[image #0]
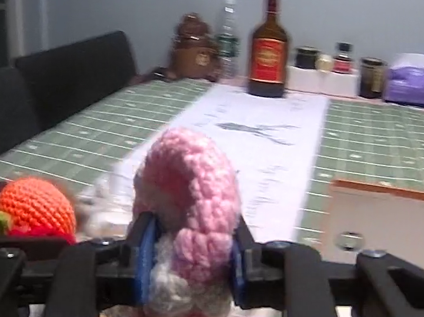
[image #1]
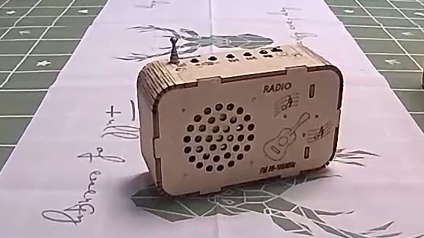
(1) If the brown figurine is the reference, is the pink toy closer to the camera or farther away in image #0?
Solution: closer
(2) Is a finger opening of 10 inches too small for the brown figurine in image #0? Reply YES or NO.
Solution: NO
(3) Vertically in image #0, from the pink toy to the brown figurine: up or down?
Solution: up
